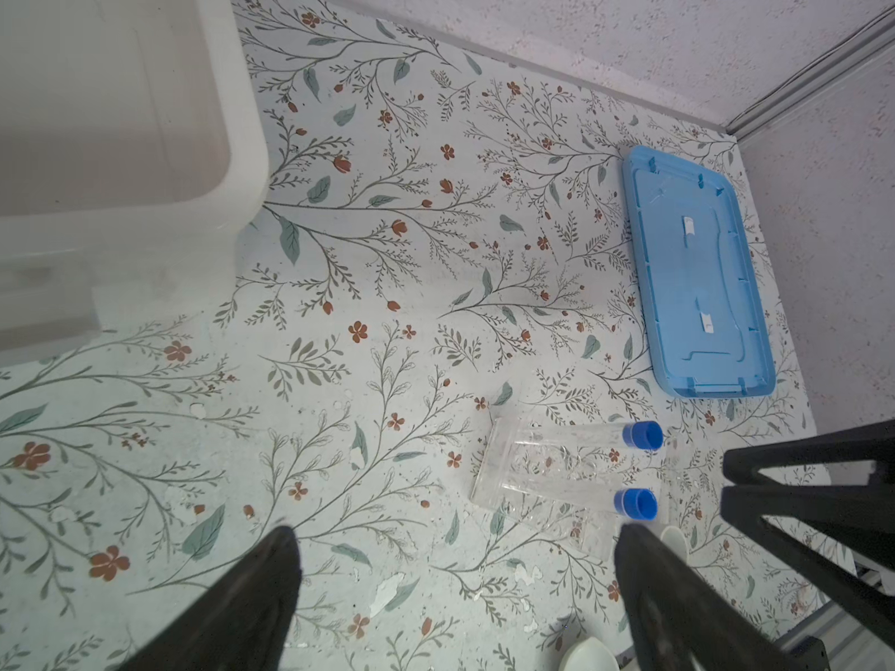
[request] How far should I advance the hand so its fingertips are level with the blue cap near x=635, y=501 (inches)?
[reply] 3.2 inches
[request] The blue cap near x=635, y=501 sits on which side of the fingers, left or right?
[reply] right
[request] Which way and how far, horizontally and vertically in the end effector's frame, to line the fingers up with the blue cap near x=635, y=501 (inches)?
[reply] right 3.8 inches; down 3.2 inches
